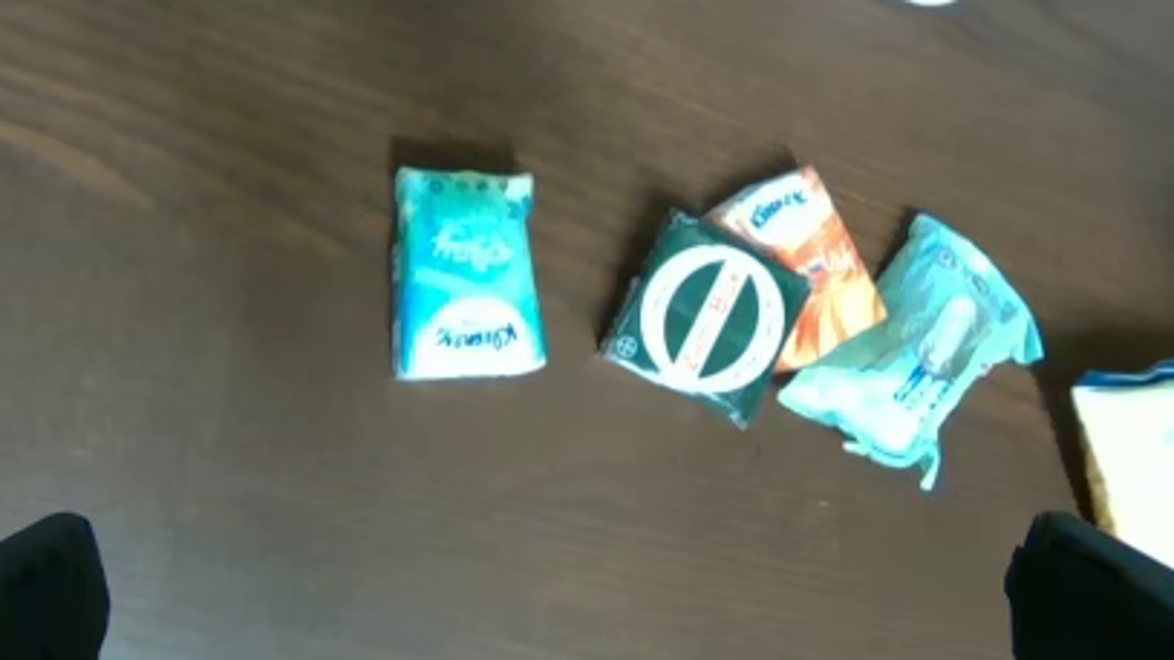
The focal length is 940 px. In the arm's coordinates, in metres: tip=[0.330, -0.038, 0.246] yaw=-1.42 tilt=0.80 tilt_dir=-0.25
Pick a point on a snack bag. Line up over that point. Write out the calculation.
Snack bag: at (783, 217)
Where the gripper would land: (276, 514)
Gap right in the picture ≈ 0.190 m
Gap up in the picture ≈ 0.119 m
Picture right, in the arm's axes = (cos(yaw), sin(yaw)) = (cos(-1.42), sin(-1.42)) = (0.150, -0.989)
Picture up, in the arm's axes = (-sin(yaw), cos(yaw)) = (0.989, 0.150)
Move = gap right × picture right + gap up × picture up = 0.190 × (0.150, -0.989) + 0.119 × (0.989, 0.150) = (0.146, -0.170) m
Goal = tip + move = (0.330, -0.038) + (0.146, -0.170) = (0.476, -0.208) m
Distance to move = √(0.146² + (-0.170)²) = 0.224 m
Lined up to begin with (within 0.02 m)? 0.224 ≥ 0.02, so no
